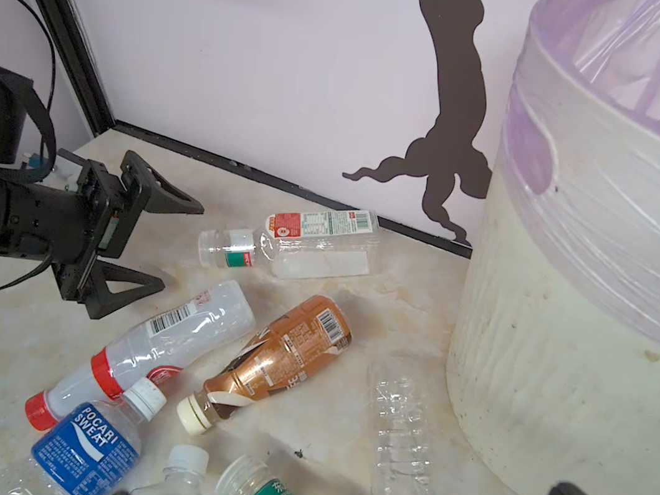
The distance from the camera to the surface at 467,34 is 434 mm.
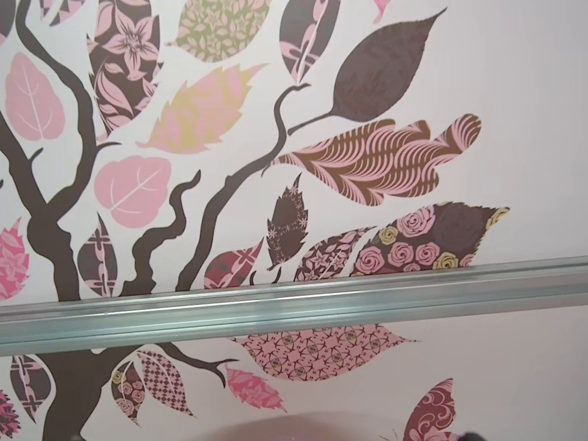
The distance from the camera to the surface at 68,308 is 303 mm.
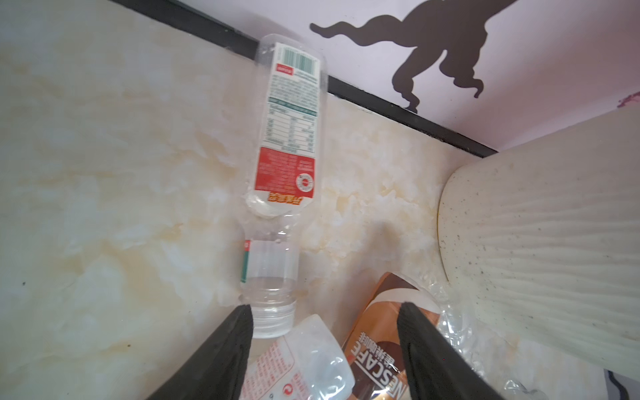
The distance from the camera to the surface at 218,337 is 72 mm.
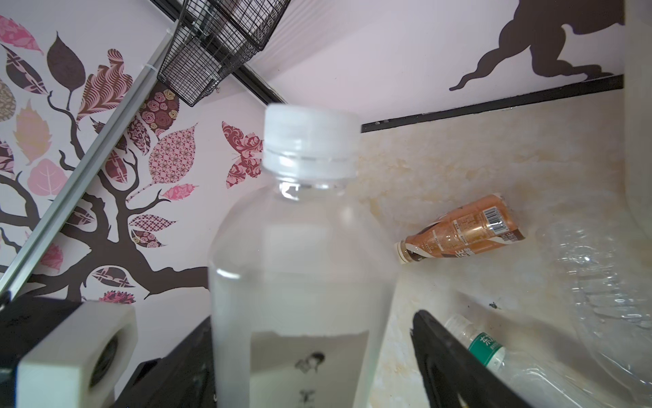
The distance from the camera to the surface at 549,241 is 268 mm.
